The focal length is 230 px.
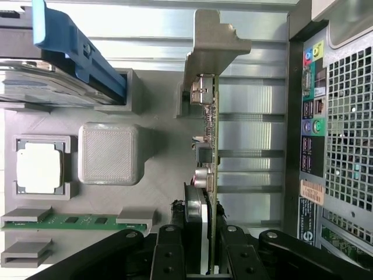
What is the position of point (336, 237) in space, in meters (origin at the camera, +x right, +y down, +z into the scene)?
(0.135, 0.085, 0.204)

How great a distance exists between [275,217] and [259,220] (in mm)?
18

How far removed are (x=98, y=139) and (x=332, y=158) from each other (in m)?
0.18

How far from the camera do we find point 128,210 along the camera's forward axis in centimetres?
24.5

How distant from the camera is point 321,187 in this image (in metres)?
0.20

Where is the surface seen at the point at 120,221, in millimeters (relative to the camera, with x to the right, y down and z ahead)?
(-64, 77, 222)

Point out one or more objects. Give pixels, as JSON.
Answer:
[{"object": "gpu", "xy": [210, 146]}]

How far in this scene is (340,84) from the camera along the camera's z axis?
0.18 m

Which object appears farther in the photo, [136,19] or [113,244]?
[136,19]

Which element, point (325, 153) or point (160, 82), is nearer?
point (325, 153)

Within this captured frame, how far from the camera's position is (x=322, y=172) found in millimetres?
202

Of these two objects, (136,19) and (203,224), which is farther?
(136,19)

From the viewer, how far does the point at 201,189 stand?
0.461 ft

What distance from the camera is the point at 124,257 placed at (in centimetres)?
9.4

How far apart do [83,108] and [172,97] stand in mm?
93

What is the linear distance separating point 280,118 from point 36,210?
0.28 meters

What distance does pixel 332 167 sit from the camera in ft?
0.62

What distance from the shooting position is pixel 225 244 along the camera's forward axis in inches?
3.71
